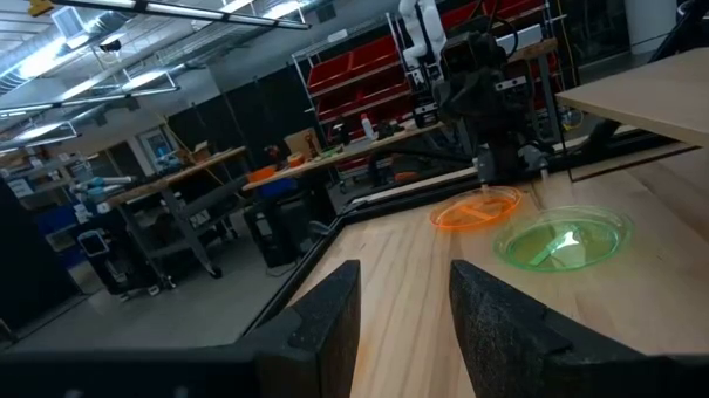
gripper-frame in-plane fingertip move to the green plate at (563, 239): 224 millimeters to the right / 138 millimeters down
